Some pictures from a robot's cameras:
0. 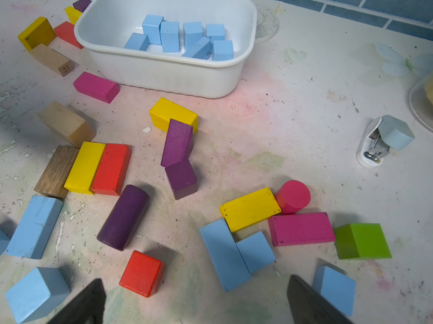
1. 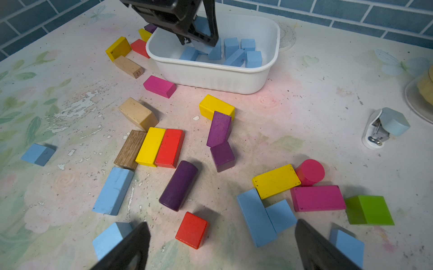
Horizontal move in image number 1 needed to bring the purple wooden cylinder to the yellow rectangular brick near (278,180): right.
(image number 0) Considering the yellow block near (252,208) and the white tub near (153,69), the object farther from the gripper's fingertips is the white tub.
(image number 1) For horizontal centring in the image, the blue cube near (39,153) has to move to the right.
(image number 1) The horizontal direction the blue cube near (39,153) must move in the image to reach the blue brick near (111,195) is right.
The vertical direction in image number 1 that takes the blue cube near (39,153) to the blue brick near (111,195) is down.
